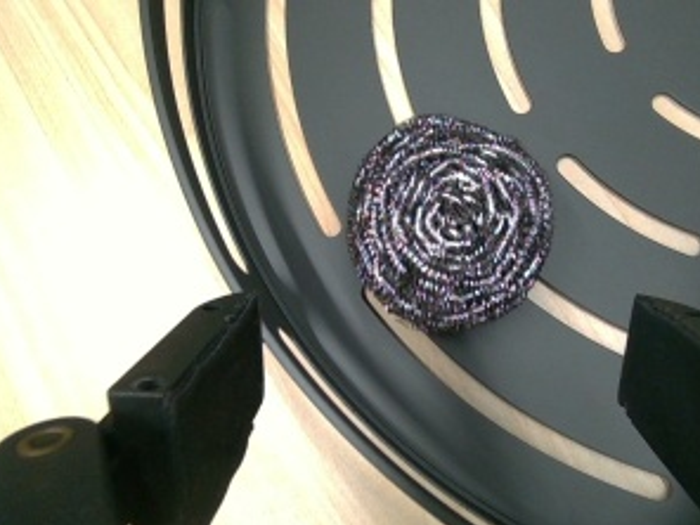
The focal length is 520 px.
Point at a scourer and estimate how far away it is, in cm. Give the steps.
Position in the image: (450, 237)
Edges: (354, 186), (541, 266)
Apparent span = √((541 - 354)² + (266 - 186)²) = 203 px
Physical span ≈ 5.8 cm
Depth = focal length × physical span / apparent span = 520 × 5.8 / 203 = 14.9 cm
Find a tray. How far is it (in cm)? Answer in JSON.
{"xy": [649, 107], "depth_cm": 18.1}
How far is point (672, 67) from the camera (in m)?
0.182
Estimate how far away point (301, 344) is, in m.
0.176
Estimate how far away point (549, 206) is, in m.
0.144
